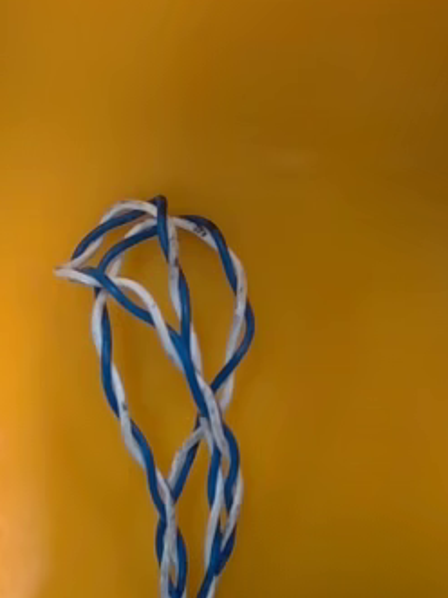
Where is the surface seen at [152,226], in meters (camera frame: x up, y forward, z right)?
(0.009, 0.091, -0.009)

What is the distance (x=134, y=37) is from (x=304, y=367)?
0.046 metres

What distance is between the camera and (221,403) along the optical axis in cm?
9.3

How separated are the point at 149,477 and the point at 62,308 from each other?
0.085 feet

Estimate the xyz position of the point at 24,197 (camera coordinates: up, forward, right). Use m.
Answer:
(0.013, 0.096, -0.026)

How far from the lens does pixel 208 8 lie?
90 mm

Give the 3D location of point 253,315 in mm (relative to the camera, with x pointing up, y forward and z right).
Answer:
(-2, 93, 4)

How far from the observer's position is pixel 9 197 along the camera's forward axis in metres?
0.096

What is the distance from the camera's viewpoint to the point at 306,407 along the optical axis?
0.305 ft

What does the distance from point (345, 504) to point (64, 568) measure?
42mm

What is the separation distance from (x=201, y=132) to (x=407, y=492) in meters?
0.053

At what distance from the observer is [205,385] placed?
0.302 ft

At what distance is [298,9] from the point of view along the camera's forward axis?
0.291ft

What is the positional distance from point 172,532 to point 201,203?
4.4 cm

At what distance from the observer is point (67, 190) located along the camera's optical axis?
0.095 metres

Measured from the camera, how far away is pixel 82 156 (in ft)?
0.309

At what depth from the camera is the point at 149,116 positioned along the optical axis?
9.3 cm

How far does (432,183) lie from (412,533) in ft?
0.147
